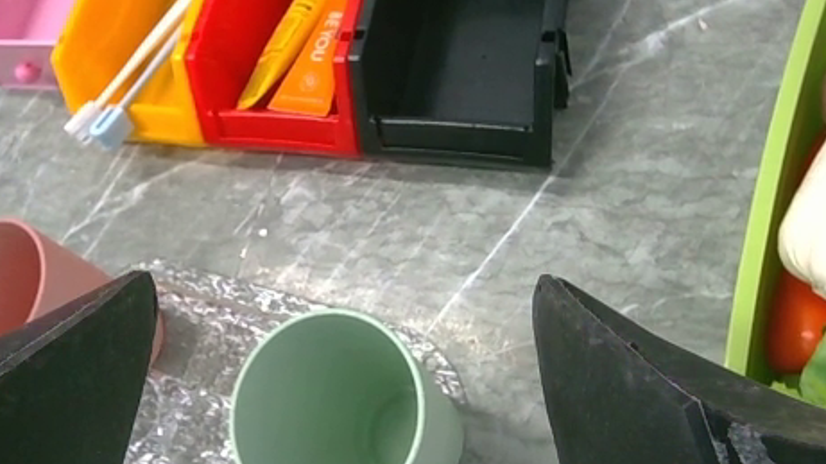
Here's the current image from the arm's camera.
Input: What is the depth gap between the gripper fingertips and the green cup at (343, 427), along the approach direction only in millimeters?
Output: 70 millimetres
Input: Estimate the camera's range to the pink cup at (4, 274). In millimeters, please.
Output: 427 millimetres
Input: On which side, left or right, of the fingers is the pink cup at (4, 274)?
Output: Left
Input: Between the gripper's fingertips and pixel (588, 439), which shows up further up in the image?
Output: The gripper's fingertips
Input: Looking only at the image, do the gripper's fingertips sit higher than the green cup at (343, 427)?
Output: Yes
